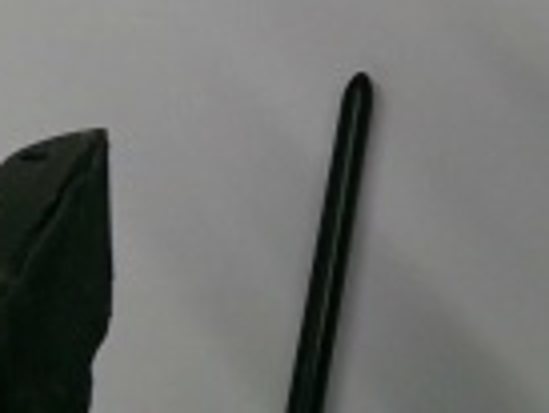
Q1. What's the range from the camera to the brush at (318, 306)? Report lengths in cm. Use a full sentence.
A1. The distance from the camera to the brush at (318, 306) is 18.3cm.

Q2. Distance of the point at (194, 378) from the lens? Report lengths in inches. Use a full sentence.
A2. The point at (194, 378) has a depth from the camera of 7.2in.

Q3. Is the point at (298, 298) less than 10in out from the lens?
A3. Yes.

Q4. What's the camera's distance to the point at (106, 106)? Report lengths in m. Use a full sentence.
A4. The point at (106, 106) appears at a camera distance of 0.205m.

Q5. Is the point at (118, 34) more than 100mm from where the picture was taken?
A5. Yes.

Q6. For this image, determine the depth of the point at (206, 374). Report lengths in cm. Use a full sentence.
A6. The camera is separated from the point at (206, 374) by 18.3cm.

